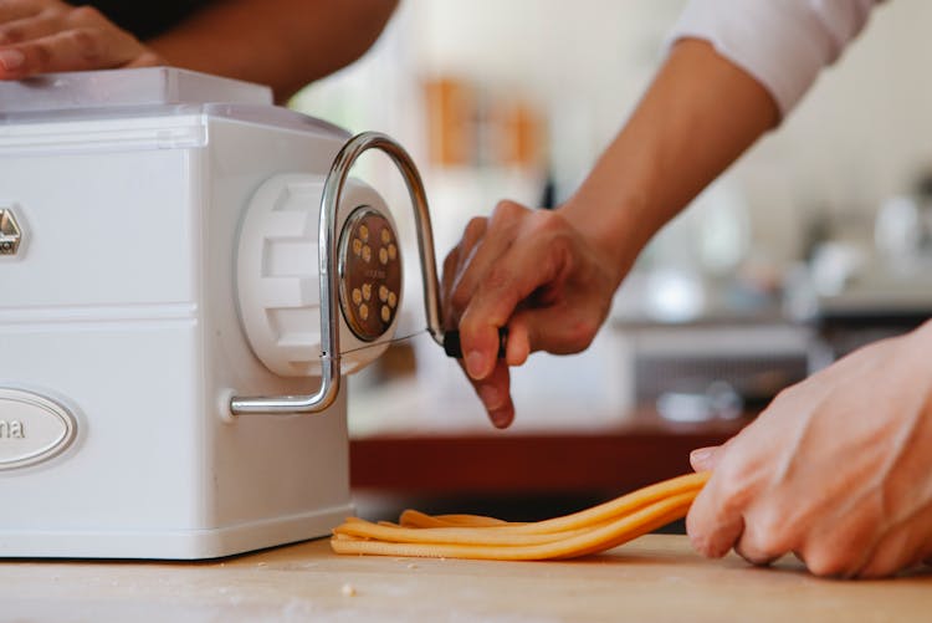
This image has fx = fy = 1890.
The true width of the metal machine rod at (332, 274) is 7.2 cm.
